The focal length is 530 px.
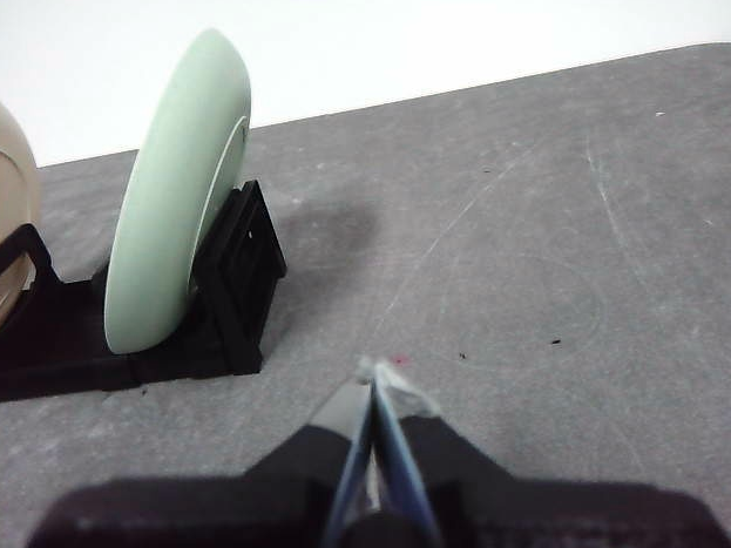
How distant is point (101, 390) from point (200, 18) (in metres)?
0.537

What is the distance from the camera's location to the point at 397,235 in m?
0.432

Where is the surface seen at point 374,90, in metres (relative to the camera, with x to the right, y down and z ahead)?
(0.013, -0.254, 0.733)

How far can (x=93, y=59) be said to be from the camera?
72.4 centimetres

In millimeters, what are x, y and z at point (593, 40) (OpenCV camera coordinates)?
(295, -303, 684)

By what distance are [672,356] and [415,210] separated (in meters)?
0.241

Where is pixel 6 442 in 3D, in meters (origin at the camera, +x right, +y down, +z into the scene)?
(-0.213, 0.100, 0.317)

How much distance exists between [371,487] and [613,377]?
0.138 meters

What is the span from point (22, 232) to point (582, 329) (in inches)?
15.39

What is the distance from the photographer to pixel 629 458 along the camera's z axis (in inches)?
9.06

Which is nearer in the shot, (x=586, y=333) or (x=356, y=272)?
(x=586, y=333)

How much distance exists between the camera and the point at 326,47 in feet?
2.310

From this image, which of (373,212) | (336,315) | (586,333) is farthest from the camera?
(373,212)

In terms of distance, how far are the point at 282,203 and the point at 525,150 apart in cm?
24.5

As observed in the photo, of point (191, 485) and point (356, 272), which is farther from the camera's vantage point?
point (356, 272)

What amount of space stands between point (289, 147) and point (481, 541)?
646 mm

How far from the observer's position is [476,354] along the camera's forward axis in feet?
0.986

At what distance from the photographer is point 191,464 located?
0.277 metres

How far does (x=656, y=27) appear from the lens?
0.670m

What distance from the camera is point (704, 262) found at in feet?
1.073

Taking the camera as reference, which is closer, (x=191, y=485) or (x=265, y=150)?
(x=191, y=485)

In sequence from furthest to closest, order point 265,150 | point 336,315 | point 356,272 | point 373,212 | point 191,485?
point 265,150 > point 373,212 > point 356,272 > point 336,315 > point 191,485

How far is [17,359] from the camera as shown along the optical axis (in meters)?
0.371
